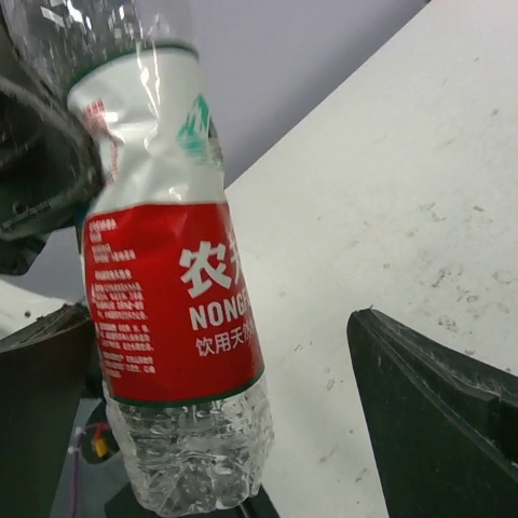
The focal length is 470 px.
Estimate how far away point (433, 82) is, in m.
0.664
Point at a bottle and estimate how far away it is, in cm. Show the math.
Location: (109, 53)
Edges: (83, 262), (230, 224)
Size in the image = sqrt((230 - 83)**2 + (262 - 224)**2) = 152 px
Actual size ~ 4.1 cm
Distance from the camera = focal length * actual size / size in the image = 470 * 4.1 / 152 = 12.7 cm
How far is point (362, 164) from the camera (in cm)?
63.8
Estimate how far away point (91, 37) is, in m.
0.124
